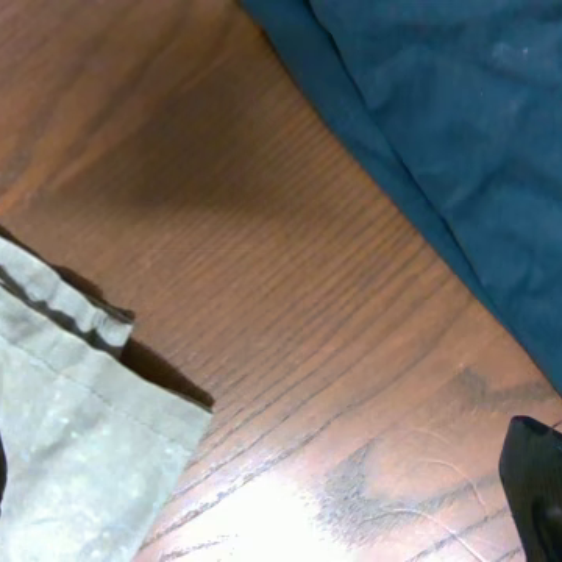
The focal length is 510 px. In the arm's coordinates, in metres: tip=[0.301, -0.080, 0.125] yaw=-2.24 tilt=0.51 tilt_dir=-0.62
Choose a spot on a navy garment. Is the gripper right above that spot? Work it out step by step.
Navy garment: pixel (542, 117)
Spot straight below the gripper: (258, 379)
Offset right in the image ≈ 0.129 m
Offset up in the image ≈ 0.119 m
Image right, in the arm's axes = (cos(yaw), sin(yaw)) = (cos(-2.24), sin(-2.24)) = (-0.620, -0.784)
Image up, in the arm's axes = (-sin(yaw), cos(yaw)) = (0.784, -0.620)
Move = offset right × image right + offset up × image up = 0.129 × (-0.620, -0.784) + 0.119 × (0.784, -0.620) = (0.013, -0.175) m
Goal = tip + move = (0.301, -0.080) + (0.013, -0.175) = (0.314, -0.255) m
Distance to move = √(0.013² + (-0.175)²) = 0.175 m
Lined up (within 0.02 m)? 0.175 ≥ 0.02, so no
